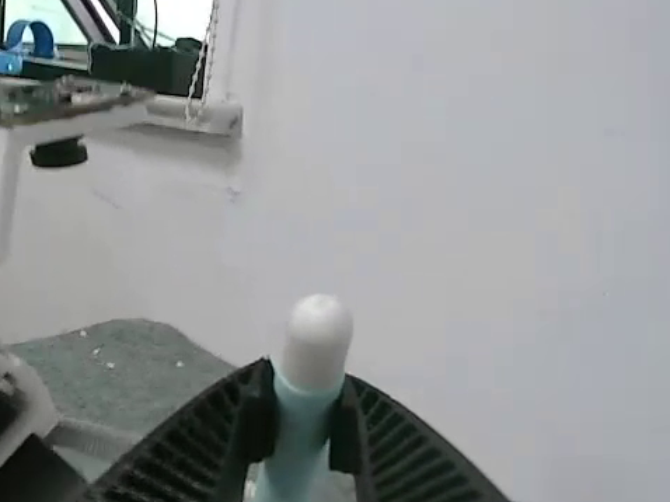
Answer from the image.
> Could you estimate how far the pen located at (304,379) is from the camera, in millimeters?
Roughly 118 millimeters from the viewpoint.
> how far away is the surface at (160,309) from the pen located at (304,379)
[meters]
approx 0.649 meters
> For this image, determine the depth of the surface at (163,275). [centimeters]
Its depth is about 72.7 centimeters.
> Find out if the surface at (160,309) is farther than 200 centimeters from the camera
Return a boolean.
False
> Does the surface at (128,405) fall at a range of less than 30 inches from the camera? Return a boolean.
True
